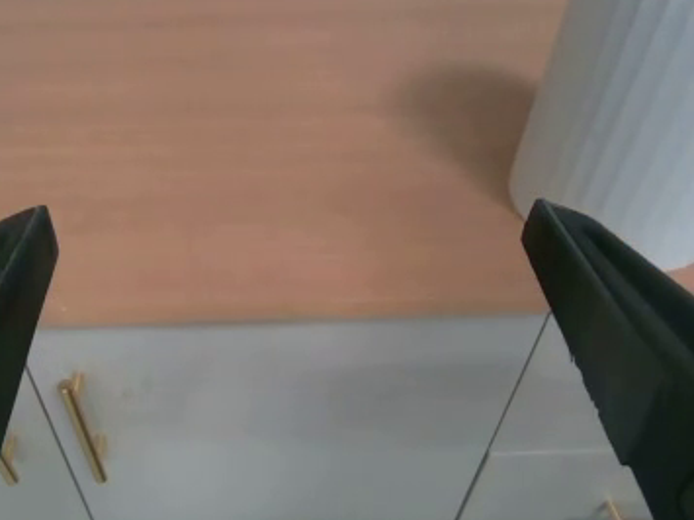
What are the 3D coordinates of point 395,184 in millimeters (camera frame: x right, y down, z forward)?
(39, -63, 549)

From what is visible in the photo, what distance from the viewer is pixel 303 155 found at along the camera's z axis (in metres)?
0.570

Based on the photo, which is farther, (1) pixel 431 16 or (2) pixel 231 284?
(1) pixel 431 16

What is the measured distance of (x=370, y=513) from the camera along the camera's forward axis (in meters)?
0.744

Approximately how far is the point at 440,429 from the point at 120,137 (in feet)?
1.321

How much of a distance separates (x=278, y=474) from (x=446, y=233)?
1.014 ft

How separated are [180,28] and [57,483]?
21.13 inches

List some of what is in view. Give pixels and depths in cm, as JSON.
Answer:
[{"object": "counter", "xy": [112, 147], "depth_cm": 55.5}, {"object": "white holder", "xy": [681, 79], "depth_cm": 39.9}]

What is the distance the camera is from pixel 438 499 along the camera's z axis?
73.5cm

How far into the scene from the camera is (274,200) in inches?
20.43

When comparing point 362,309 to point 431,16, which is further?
point 431,16

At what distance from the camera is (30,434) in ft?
1.731

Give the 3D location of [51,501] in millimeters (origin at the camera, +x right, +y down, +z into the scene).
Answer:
(-308, 254, 630)

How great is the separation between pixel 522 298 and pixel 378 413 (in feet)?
0.592

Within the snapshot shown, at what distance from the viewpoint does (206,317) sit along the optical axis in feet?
1.398

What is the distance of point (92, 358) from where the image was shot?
1.500 ft

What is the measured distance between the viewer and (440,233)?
1.659ft

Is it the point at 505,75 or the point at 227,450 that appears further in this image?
the point at 505,75
